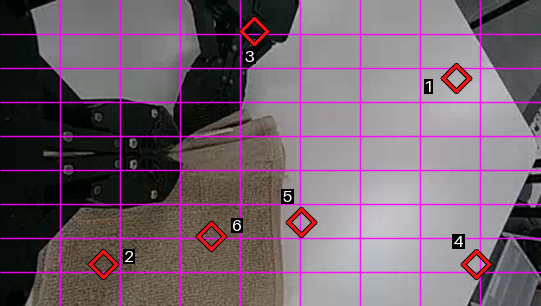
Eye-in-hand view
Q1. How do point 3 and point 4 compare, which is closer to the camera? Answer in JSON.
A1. {"estimate": "point 3"}

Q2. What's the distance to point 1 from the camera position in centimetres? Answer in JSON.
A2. {"estimate_cm": 48.3}

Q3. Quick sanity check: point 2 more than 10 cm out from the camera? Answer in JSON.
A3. {"estimate": true}

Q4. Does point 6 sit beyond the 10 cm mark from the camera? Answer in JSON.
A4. {"estimate": true}

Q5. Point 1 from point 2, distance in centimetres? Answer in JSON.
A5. {"estimate_cm": 57.1}

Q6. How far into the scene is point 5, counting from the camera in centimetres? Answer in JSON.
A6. {"estimate_cm": 31.4}

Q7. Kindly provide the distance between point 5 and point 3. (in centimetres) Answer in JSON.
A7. {"estimate_cm": 20.5}

